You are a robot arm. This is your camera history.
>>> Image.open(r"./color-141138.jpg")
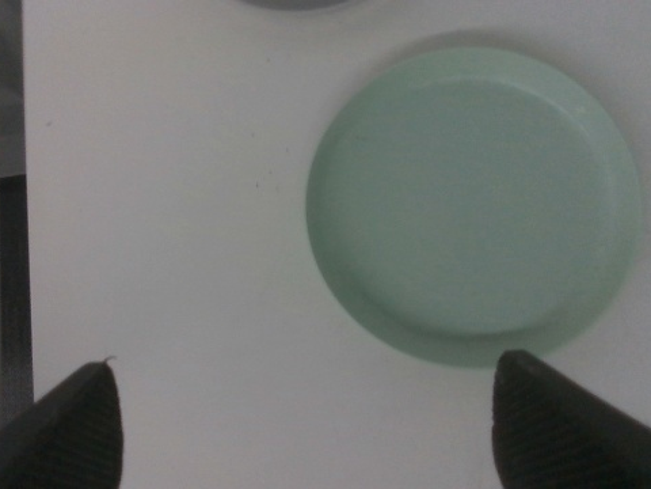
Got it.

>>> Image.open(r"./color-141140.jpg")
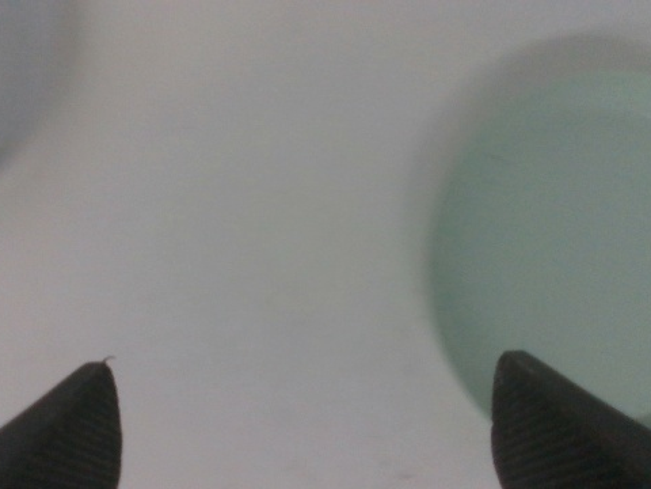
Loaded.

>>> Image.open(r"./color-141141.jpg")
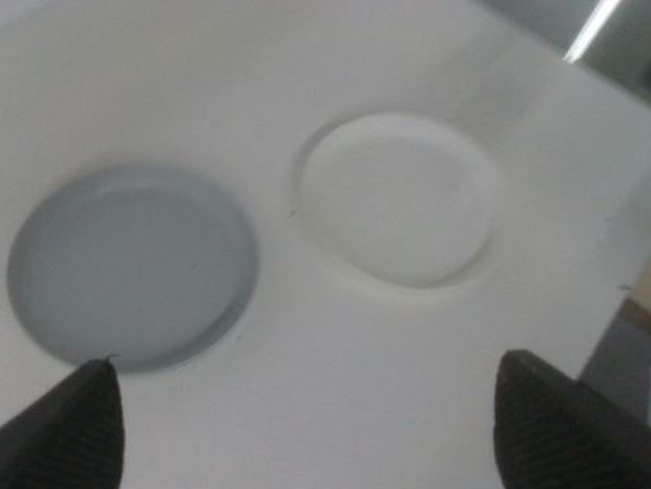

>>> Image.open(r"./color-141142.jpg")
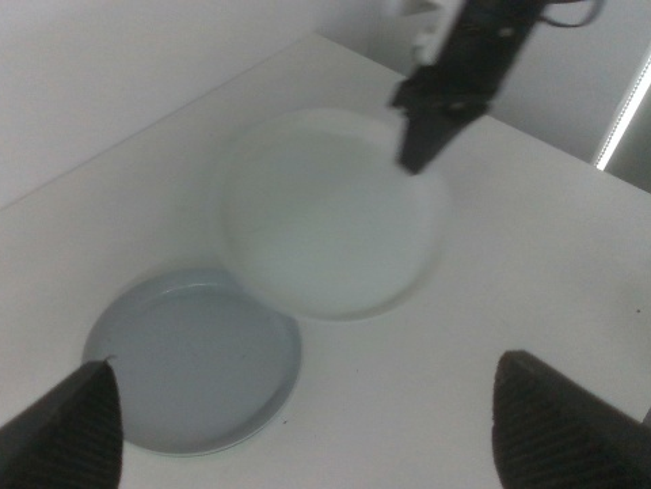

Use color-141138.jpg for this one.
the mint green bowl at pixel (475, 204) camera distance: 376 millimeters
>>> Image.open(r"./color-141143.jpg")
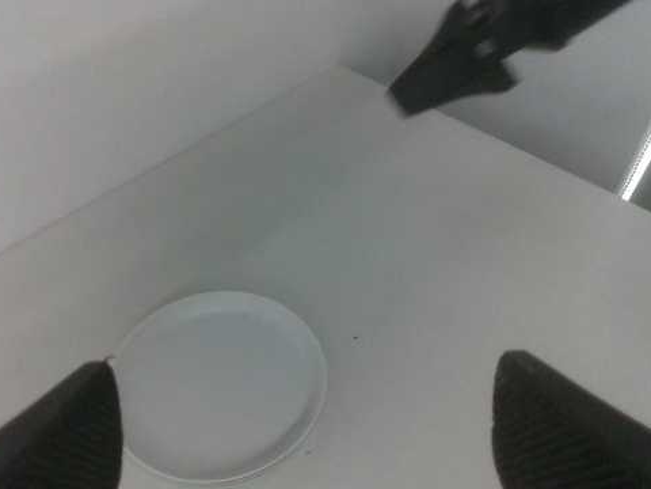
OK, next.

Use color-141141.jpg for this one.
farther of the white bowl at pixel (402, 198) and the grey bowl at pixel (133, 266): the white bowl
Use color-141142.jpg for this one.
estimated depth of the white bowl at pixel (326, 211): 503 millimeters
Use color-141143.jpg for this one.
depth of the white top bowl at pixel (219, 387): 556 millimeters
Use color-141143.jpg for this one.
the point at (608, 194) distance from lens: 759 millimeters
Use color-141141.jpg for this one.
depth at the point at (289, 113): 605 millimeters
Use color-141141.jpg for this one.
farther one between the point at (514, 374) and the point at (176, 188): the point at (176, 188)
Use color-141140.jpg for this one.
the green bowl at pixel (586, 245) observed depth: 314 millimeters
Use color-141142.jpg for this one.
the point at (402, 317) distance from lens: 596 millimeters
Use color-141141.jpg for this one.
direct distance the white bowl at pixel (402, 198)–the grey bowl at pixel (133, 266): 246 millimeters
